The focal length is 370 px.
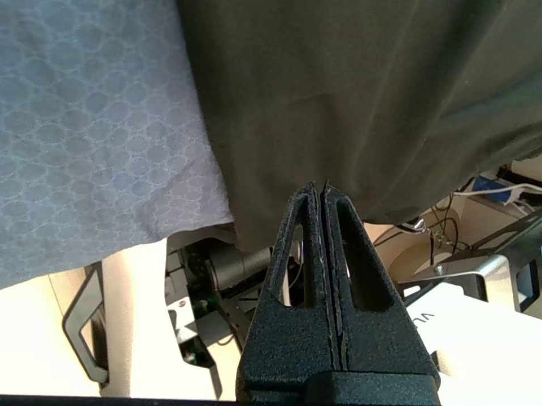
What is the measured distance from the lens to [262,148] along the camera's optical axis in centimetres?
16.1

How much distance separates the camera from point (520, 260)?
1.472ft

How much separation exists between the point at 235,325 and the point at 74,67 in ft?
2.06

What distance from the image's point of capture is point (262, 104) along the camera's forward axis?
0.476ft

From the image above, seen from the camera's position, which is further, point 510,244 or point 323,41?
point 510,244

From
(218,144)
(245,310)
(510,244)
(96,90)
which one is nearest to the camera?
(96,90)

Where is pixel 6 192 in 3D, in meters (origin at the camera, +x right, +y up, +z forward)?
(-0.078, 0.003, 0.111)

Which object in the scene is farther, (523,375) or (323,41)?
(523,375)

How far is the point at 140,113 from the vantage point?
12.1cm

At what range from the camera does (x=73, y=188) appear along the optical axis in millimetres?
122

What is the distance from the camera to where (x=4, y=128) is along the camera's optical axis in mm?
102

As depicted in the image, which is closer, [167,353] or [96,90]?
[96,90]

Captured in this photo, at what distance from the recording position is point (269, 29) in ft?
0.41

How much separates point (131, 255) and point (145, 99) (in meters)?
0.40

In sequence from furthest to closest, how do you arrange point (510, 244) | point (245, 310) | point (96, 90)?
point (245, 310) → point (510, 244) → point (96, 90)

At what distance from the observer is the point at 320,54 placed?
0.457 feet

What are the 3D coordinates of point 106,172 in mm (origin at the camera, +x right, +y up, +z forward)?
(-55, 10, 125)

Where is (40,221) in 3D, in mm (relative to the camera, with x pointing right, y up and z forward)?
(-75, -6, 123)

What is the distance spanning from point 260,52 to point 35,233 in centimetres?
9.8

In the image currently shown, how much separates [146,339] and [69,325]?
0.351ft

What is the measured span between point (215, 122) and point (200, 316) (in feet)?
2.36

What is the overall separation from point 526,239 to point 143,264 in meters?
0.49

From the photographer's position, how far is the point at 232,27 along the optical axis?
4.66 inches
